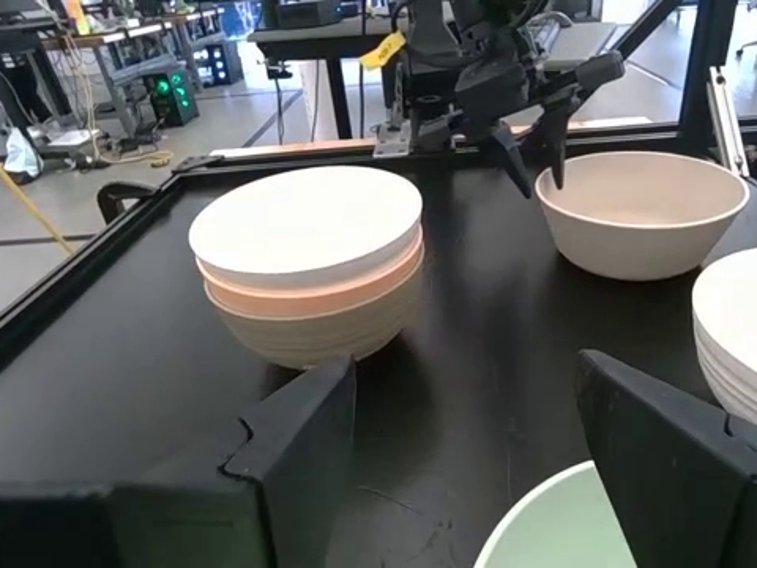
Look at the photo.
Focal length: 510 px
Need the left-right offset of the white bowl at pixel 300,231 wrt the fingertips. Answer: 3.7 in to the left
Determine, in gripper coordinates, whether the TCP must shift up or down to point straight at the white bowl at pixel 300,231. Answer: down
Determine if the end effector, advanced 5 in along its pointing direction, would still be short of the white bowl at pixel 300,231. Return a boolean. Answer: true
